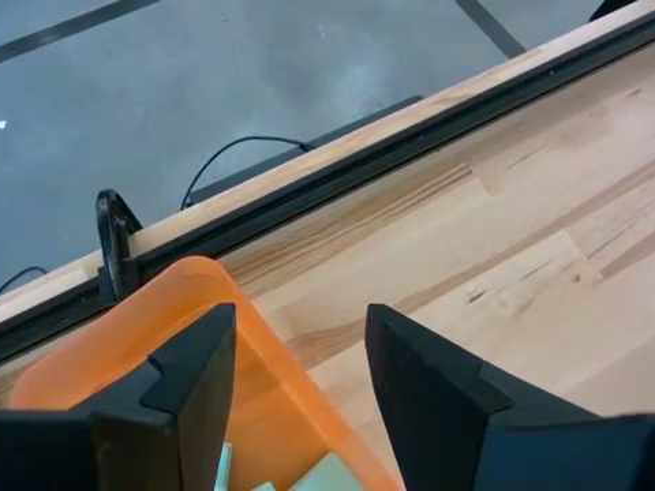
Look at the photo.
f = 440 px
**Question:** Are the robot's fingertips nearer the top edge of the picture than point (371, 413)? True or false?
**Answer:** True.

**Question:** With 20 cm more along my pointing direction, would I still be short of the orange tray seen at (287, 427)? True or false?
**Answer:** false

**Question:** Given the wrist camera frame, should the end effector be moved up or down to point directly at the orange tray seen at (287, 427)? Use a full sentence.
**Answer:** Going by the hand-eye camera, the hand must shift toward the orange tray seen at (287, 427) down.

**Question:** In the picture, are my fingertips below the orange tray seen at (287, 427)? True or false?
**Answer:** False.

